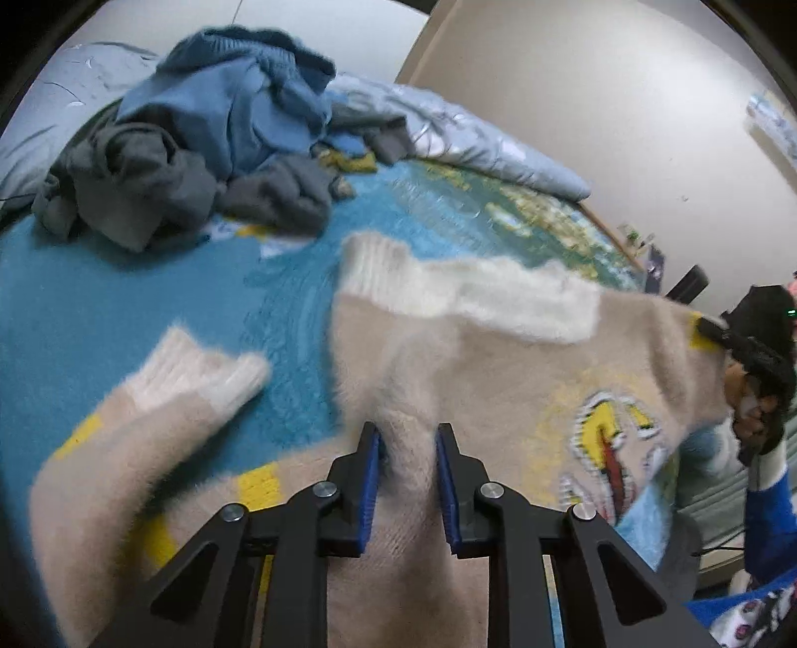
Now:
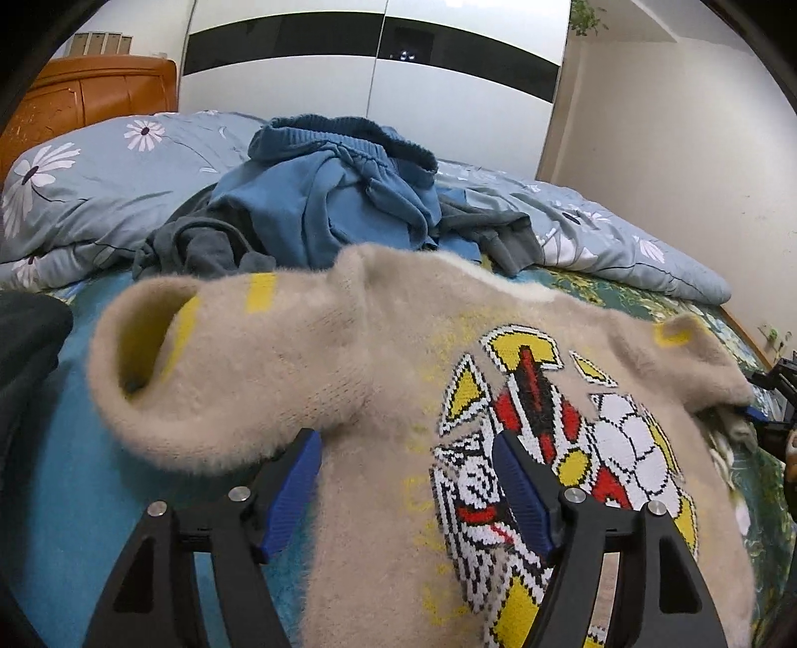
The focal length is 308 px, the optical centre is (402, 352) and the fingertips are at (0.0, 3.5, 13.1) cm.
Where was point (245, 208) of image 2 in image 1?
[169, 113]
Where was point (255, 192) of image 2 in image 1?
[184, 96]
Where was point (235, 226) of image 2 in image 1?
[165, 128]
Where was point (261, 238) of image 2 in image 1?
[187, 137]
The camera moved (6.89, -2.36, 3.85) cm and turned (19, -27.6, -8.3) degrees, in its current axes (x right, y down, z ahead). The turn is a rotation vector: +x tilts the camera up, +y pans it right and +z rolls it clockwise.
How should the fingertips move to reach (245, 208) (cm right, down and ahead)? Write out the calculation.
In image 1: (169, 113)
Lens distortion: too large to triangulate
Estimated depth ≈ 21.3 cm
Right of the camera ≈ -13.2 cm
Down from the camera ≈ -12.1 cm
From the fingertips = (right, down, depth) - fingertips = (-13.2, -12.1, 21.3) - (0.0, 3.5, 13.1) = (-13.2, -15.6, 8.2) cm
Would closing now pinch that exact spot? no
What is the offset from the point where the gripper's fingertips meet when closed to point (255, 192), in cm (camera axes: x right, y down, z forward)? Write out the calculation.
In image 1: (184, 96)
Lens distortion: too large to triangulate
Estimated depth ≈ 21.6 cm
Right of the camera ≈ -12.6 cm
Down from the camera ≈ -13.7 cm
From the fingertips = (right, down, depth) - fingertips = (-12.6, -13.7, 21.6) - (0.0, 3.5, 13.1) = (-12.6, -17.2, 8.5) cm
Would closing now pinch that exact spot? no
